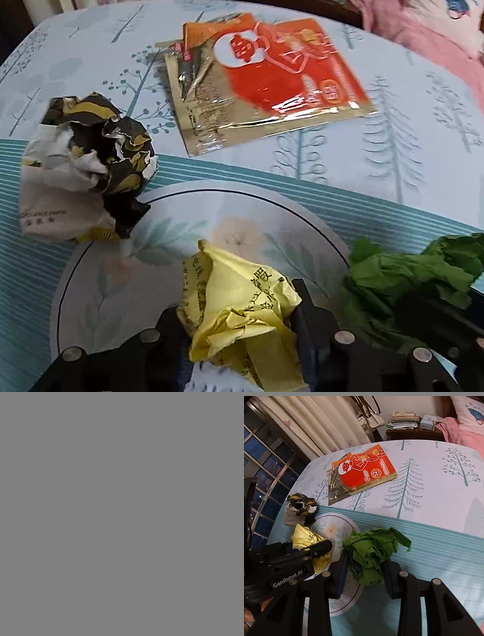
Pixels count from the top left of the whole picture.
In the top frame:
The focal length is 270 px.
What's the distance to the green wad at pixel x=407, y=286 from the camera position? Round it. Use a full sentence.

The green wad at pixel x=407, y=286 lies at roughly 10 cm from the camera.

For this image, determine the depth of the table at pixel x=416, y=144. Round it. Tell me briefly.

The depth of the table at pixel x=416, y=144 is 19 cm.

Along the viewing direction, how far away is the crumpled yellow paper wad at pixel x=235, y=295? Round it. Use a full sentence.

From the viewpoint of this photo, the crumpled yellow paper wad at pixel x=235, y=295 is 8 cm away.

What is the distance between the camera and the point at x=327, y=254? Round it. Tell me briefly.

The depth of the point at x=327, y=254 is 15 cm.

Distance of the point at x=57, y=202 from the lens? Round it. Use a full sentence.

The distance between the lens and the point at x=57, y=202 is 11 cm.

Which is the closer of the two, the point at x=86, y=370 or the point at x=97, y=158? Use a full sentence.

Of the point at x=86, y=370 and the point at x=97, y=158, the camera is closer to the point at x=86, y=370.

